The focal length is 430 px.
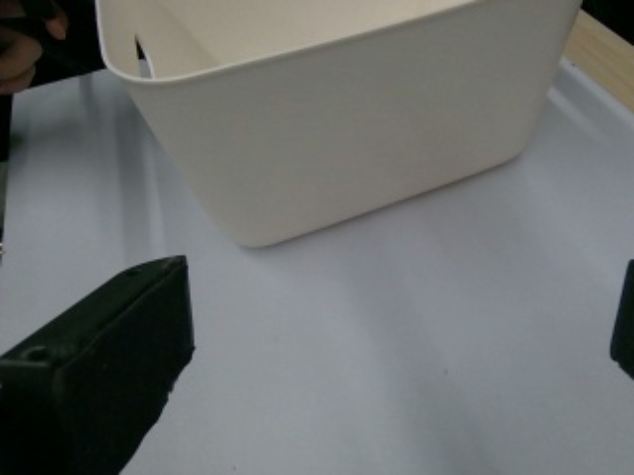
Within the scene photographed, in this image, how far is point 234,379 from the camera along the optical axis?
0.260 m

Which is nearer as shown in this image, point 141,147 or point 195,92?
point 195,92

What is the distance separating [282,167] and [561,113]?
0.851 ft

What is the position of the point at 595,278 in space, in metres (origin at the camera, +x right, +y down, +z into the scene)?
(0.179, 0.026, 0.260)

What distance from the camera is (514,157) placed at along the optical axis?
0.310 metres

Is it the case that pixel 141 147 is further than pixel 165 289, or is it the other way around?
pixel 141 147

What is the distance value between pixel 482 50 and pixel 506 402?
19.0cm

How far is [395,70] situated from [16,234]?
31.5cm

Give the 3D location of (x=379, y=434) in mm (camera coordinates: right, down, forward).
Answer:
(34, 106, 229)

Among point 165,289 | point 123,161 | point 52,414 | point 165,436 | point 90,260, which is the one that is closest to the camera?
point 52,414

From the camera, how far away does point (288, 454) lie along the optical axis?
0.231 meters

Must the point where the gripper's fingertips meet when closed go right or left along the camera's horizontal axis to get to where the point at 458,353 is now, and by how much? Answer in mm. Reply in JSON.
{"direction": "right", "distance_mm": 64}

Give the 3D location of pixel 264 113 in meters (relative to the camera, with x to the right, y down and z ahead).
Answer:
(-0.024, -0.059, 0.209)

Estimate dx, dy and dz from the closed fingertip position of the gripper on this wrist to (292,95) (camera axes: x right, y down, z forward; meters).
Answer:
(-0.031, -0.073, 0.094)

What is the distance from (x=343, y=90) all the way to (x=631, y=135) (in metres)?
0.268

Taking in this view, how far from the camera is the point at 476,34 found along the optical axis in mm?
207

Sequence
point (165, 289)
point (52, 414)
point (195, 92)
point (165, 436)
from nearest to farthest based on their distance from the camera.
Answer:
point (52, 414)
point (165, 289)
point (195, 92)
point (165, 436)

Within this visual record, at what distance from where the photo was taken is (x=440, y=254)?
28.7cm

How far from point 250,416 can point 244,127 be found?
0.517 feet

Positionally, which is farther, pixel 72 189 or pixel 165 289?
pixel 72 189

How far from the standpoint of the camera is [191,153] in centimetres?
22.4

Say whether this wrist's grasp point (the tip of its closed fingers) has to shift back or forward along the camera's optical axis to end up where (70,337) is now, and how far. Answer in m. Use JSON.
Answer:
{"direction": "back", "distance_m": 0.050}

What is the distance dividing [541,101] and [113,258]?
0.318 m

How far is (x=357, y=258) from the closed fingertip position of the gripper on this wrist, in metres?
0.185

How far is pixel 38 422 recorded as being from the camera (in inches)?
2.27

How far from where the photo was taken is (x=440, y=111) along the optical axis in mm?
243

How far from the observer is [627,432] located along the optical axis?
209 mm
